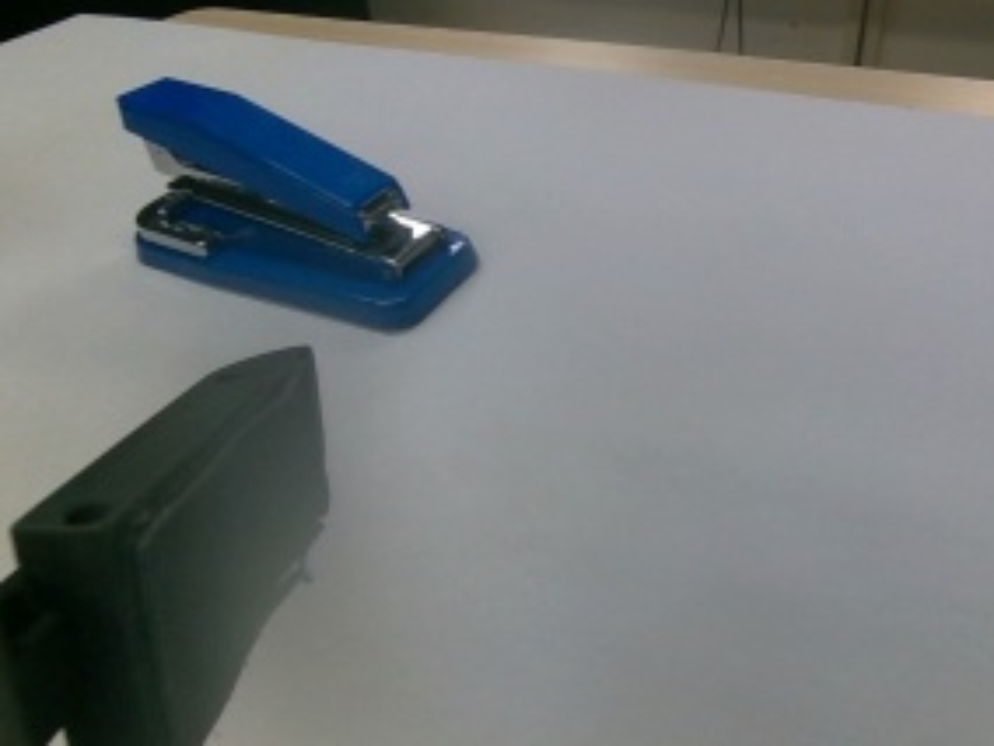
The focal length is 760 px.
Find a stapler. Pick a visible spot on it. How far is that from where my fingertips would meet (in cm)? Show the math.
Where the fingertips would meet: at (661, 369), depth ≈ 11.2 cm
Stapler: at (285, 225), depth ≈ 26.1 cm
Ahead = object depth − fingertip depth = 26.1 − 11.2 = 14.9 cm
Right of the fingertips ≈ -11.7 cm
Down from the fingertips ≈ -4.0 cm
Straight-line distance = √(ahead² + right² + down²) = √(14.9² + (-11.7)² + (-4.0)²) = 19.4 cm
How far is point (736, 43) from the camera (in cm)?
144.2
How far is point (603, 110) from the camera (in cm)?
37.4
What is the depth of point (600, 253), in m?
0.276
